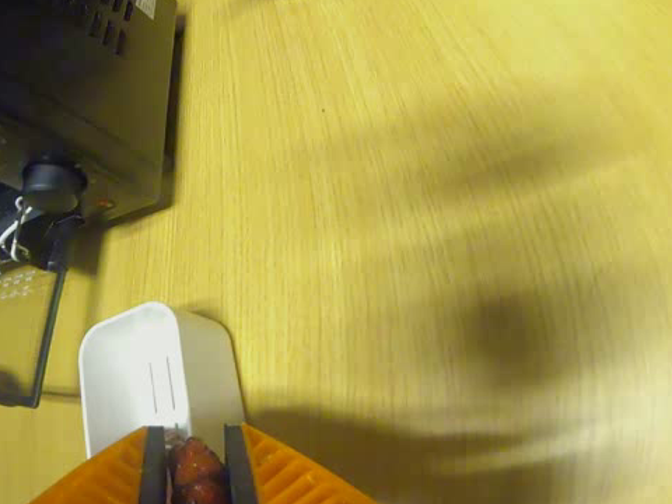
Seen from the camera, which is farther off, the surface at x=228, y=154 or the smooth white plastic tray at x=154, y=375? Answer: the surface at x=228, y=154
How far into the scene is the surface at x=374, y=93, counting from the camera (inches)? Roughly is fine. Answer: about 10in
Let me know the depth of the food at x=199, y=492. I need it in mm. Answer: about 102mm
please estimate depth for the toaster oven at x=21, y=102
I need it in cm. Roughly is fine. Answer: about 18cm
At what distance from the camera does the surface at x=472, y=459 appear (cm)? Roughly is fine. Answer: about 17cm
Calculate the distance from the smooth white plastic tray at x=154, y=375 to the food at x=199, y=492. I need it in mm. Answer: about 140mm
